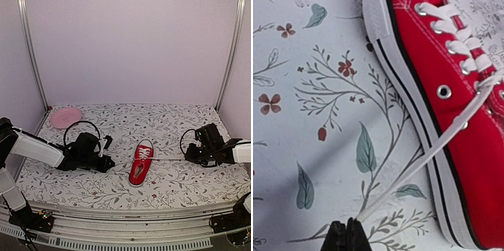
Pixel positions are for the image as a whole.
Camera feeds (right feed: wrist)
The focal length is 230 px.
1. Say the depth of point 420,11. [m]
roughly 0.14 m
2. Work out whether point 320,41 or point 480,181 is the more distant one.
point 320,41
3. I'm wondering how far the shoe at pixel 469,129 is from point 429,89. [m]
roughly 0.03 m
4. Of point 499,154 and point 306,47, is the latter farther from the camera?
yes
5. What depth would a depth sensor at the camera report for the shoe at pixel 469,129 in m?
roughly 0.12 m
6. What's the camera's distance to point 319,158 in m?
roughly 0.13 m
7. Report the depth value at point 429,89. [m]
roughly 0.13 m
8. How long would a straight line from point 499,154 to point 306,47 be in m?
roughly 0.14 m
